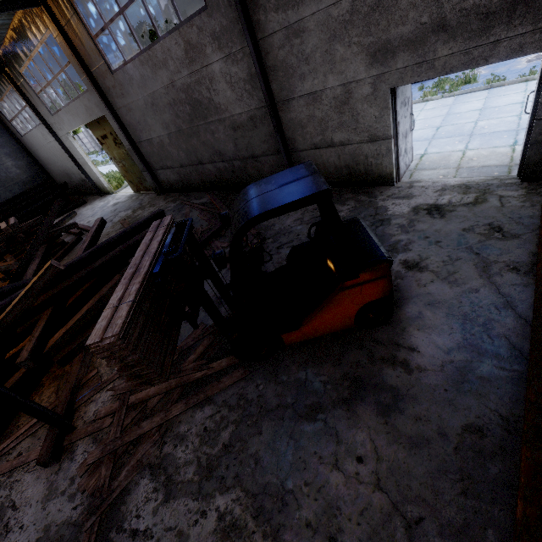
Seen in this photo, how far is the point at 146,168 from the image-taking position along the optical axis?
41.5ft

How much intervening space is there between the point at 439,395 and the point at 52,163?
26.3m

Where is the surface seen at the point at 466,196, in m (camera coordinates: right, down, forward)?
(4.11, -1.58, 5.71)

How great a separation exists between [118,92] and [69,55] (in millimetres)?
2500

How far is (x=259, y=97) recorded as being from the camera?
7352mm

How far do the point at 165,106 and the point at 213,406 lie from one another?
32.7 feet

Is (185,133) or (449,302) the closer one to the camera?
(449,302)

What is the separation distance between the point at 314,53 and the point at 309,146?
204 centimetres

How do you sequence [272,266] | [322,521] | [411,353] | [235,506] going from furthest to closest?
[272,266] > [411,353] > [235,506] > [322,521]

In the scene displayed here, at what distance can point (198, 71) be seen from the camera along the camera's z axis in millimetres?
7848

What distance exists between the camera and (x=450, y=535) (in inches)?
93.9

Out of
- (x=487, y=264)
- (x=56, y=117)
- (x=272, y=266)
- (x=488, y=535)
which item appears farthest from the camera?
(x=56, y=117)

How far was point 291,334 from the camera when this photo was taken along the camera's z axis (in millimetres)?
4020

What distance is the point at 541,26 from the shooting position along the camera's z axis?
13.3ft

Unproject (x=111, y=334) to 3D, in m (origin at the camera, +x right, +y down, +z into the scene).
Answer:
(-1.61, 0.65, 2.74)

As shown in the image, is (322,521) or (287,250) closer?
(322,521)

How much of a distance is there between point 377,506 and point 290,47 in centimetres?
815

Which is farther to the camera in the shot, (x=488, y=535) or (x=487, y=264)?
(x=487, y=264)

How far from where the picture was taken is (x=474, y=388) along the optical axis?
3.13 metres

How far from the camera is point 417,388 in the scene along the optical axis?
3332 millimetres

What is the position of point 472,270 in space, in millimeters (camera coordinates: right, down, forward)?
(3211, -7, 4309)

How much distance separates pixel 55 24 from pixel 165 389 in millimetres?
13105

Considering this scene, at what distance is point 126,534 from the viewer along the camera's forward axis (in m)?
3.22
